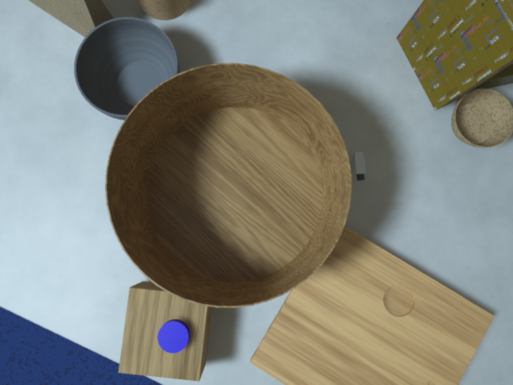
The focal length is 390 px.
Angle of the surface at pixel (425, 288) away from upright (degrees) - 90 degrees
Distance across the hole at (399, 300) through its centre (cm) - 3 cm
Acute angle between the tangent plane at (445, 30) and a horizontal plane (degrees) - 90 degrees
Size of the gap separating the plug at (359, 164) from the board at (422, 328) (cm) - 5 cm
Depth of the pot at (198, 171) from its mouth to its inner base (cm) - 10 cm
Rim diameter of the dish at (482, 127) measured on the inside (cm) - 6 cm
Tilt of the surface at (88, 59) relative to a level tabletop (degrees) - 77 degrees
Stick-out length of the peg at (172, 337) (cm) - 1 cm
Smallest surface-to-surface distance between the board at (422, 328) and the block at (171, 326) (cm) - 5 cm
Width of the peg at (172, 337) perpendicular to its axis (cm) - 3 cm
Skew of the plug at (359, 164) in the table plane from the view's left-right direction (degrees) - 86 degrees
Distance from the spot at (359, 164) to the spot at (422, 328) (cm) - 18 cm
